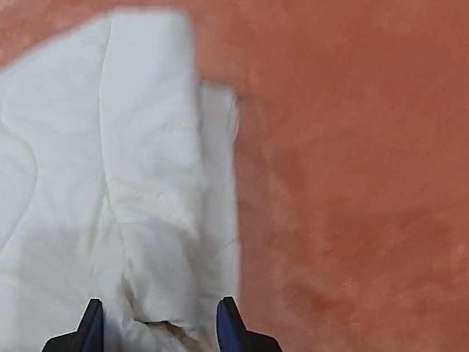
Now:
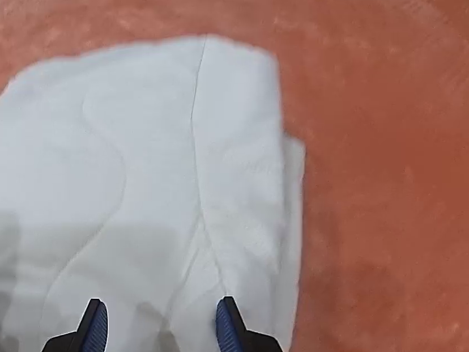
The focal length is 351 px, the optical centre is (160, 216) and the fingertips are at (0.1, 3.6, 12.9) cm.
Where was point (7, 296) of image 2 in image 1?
out of view
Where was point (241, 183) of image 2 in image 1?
[146, 150]
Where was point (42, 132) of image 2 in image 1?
out of view
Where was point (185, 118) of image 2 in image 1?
[91, 98]
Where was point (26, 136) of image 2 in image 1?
out of view
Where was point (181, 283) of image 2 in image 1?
[91, 265]
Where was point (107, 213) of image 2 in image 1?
[20, 210]
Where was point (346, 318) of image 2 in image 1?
[323, 265]
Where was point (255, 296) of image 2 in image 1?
[164, 265]
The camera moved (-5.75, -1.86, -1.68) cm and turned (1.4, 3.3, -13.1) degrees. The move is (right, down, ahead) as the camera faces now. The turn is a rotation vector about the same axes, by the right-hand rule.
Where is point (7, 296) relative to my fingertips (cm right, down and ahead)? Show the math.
Match in image 1: out of view, so can't triangulate
Depth by eye ≈ 17.2 cm
Right of the camera ≈ -8.2 cm
Down from the camera ≈ 4.2 cm
From the fingertips = (right, down, depth) - fingertips = (-8.2, 4.2, 17.2) - (0.1, 3.6, 12.9) = (-8.3, 0.6, 4.3) cm
Is that point where the fingertips would close? no
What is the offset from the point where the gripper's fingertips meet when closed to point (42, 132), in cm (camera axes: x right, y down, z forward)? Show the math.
Match in image 1: out of view, so can't triangulate
Depth by eye ≈ 22.8 cm
Right of the camera ≈ -8.2 cm
Down from the camera ≈ -5.8 cm
From the fingertips = (right, down, depth) - fingertips = (-8.2, -5.8, 22.8) - (0.1, 3.6, 12.9) = (-8.3, -9.4, 9.9) cm
Is that point where the fingertips would close? no
